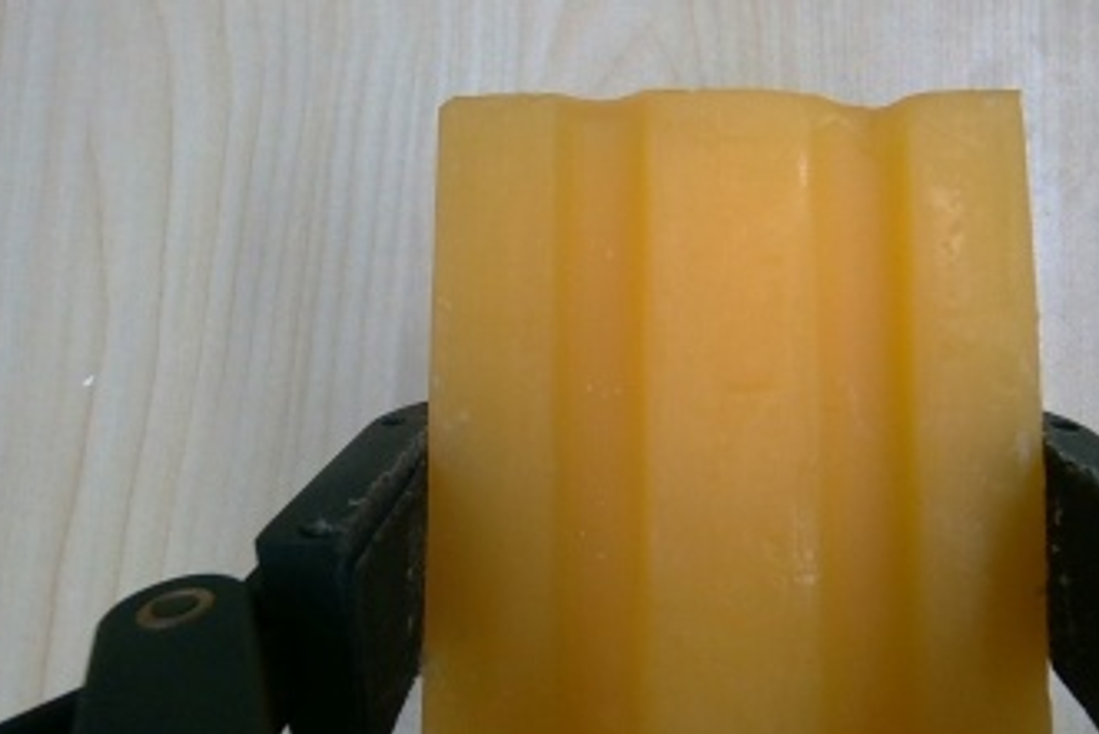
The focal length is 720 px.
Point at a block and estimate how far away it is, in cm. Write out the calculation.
Location: (732, 413)
Edges: (429, 443), (1040, 443)
Size in pixels = 1040 − 429 = 611 px
True size ≈ 6.5 cm
Distance from the camera = focal length × true size / size in pixels = 720 × 6.5 / 611 = 7.7 cm
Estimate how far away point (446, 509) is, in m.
0.077
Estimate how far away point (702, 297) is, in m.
0.075
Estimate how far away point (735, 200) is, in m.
0.076
